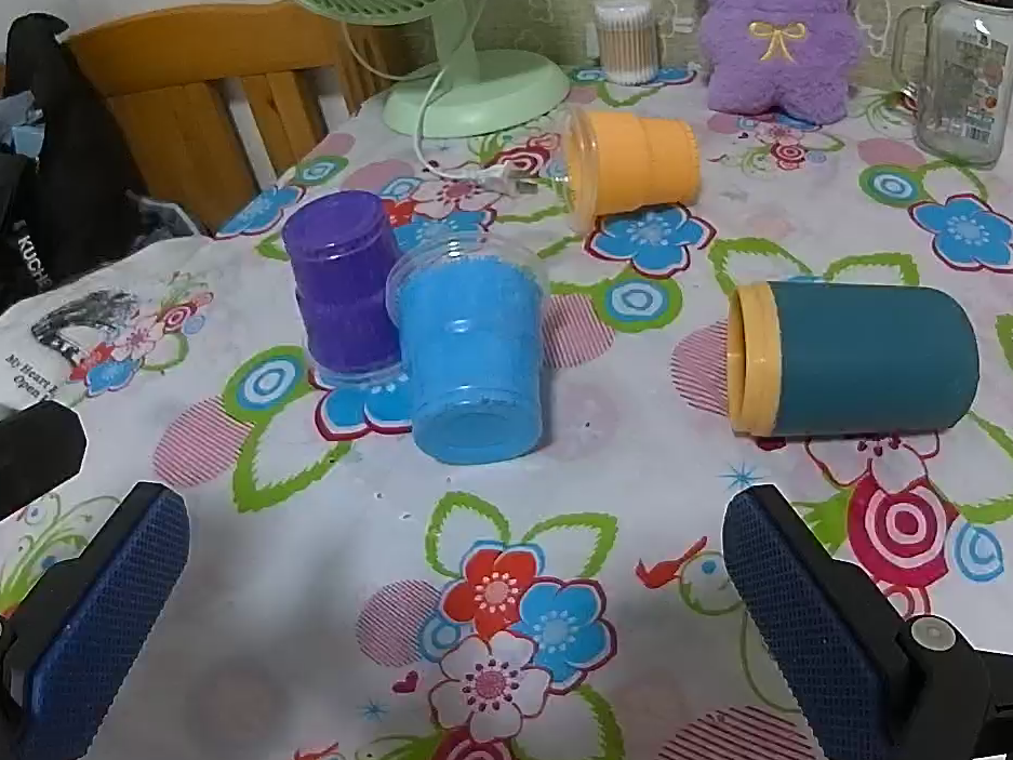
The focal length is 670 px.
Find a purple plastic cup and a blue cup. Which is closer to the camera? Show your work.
Purple plastic cup: pixel (336, 239), depth ≈ 30.7 cm
Blue cup: pixel (468, 297), depth ≈ 27.9 cm
Compare the depths: 27.9 < 30.7
Closer to the camera: blue cup
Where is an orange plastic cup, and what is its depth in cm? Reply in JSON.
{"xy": [624, 160], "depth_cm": 36.9}
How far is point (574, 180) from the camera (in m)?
0.43
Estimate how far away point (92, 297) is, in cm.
64.1
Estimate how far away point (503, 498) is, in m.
0.27
